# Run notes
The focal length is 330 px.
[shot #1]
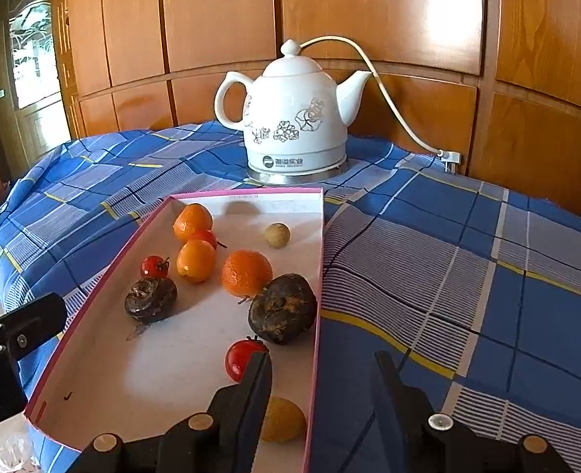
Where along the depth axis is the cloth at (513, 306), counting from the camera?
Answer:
23.4 cm
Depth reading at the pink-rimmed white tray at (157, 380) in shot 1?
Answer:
19.6 cm
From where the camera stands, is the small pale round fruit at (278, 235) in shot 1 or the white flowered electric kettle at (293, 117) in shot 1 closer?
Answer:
the small pale round fruit
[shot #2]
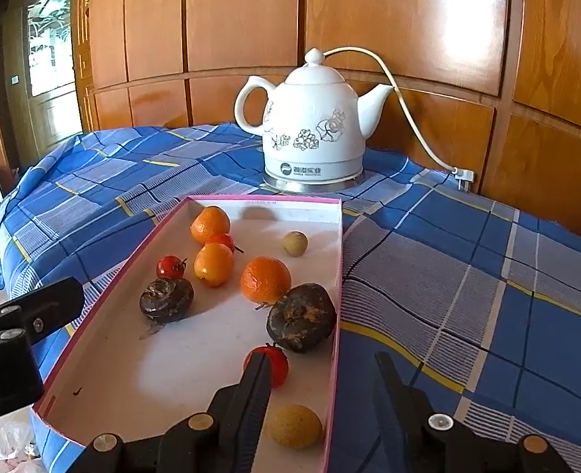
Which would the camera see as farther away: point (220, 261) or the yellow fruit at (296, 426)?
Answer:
point (220, 261)
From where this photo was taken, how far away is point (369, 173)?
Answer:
51.3 cm
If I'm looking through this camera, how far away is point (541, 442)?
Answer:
5.2 cm
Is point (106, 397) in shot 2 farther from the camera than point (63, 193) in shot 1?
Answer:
nope
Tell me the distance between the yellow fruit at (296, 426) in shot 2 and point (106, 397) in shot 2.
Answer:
14.0 cm
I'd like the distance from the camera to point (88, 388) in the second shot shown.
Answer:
18.9 cm
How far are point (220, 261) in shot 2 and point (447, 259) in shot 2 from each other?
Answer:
22.7 cm
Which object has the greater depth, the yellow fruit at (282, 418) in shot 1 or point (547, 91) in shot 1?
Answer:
point (547, 91) in shot 1
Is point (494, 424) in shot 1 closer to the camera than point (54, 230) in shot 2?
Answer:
yep
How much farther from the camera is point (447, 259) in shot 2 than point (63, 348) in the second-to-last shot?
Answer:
12.1 cm
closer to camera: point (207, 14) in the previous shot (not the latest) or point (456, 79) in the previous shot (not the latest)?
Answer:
point (456, 79) in the previous shot (not the latest)
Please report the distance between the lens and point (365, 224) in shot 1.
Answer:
34.4 cm
